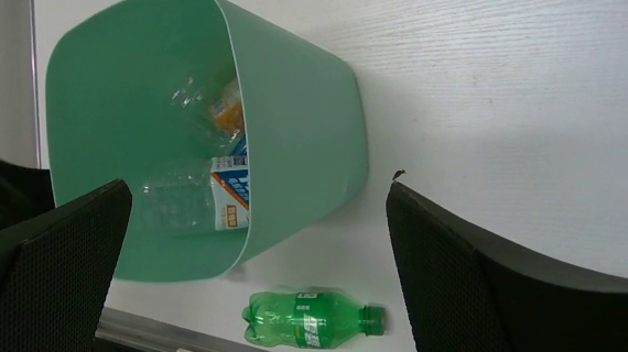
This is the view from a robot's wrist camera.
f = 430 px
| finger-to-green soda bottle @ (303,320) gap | 14.8in |
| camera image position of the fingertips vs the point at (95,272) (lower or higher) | Higher |
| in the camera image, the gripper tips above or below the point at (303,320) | Above |
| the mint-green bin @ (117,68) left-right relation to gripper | Left |
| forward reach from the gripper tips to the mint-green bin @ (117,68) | 8.6in |
